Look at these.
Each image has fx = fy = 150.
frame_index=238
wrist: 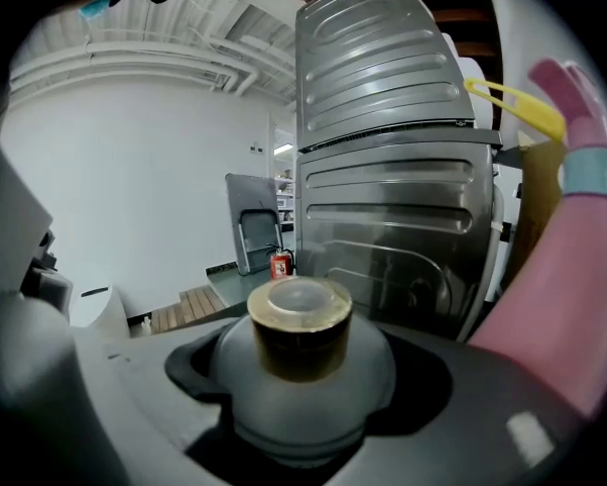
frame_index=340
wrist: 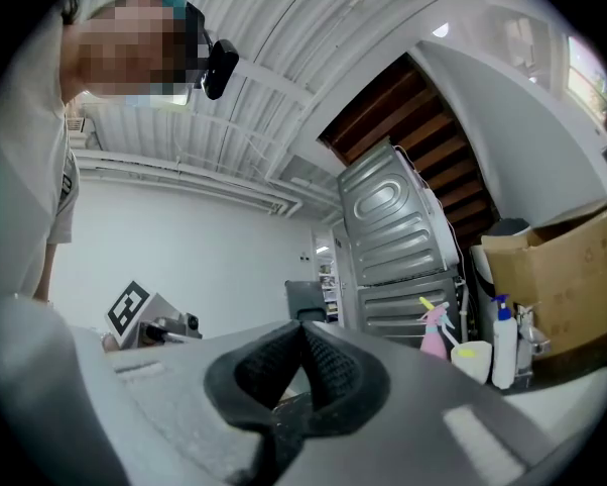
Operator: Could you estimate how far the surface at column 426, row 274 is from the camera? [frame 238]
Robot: 27.7 centimetres.
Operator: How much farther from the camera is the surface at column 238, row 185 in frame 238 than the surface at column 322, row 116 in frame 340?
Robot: 30.9 centimetres.
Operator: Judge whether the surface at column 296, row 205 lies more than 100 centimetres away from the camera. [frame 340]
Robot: Yes.
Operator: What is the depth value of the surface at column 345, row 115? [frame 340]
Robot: 138.5 centimetres.
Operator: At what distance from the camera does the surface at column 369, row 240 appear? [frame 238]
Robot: 36.2 centimetres.
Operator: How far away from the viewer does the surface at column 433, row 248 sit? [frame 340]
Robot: 56.3 centimetres.
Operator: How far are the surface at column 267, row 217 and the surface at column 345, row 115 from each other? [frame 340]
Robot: 181.0 centimetres.
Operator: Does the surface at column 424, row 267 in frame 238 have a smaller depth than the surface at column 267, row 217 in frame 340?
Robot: Yes.
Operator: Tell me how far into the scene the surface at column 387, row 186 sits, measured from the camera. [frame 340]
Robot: 78.9 centimetres.
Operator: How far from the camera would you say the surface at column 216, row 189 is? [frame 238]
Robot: 154.3 centimetres.
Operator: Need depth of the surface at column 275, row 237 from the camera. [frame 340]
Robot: 241.3 centimetres.
